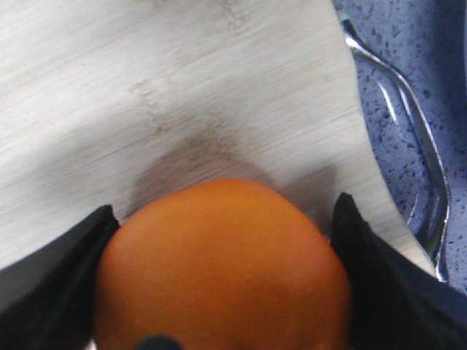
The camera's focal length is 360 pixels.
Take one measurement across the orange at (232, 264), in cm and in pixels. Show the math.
True size ≈ 6.3 cm
Opposite edges: (99, 264), (341, 264)
Size in the image = 341 - 99 = 242 px
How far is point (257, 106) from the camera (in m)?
0.124
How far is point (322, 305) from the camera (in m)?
0.084
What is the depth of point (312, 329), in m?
0.081
